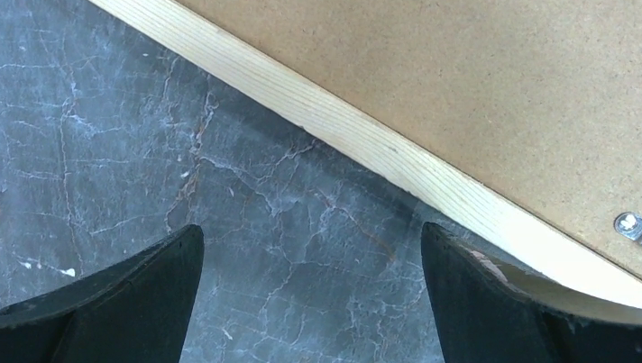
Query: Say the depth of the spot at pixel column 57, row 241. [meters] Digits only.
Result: 0.187
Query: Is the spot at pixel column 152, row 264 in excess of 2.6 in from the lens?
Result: yes
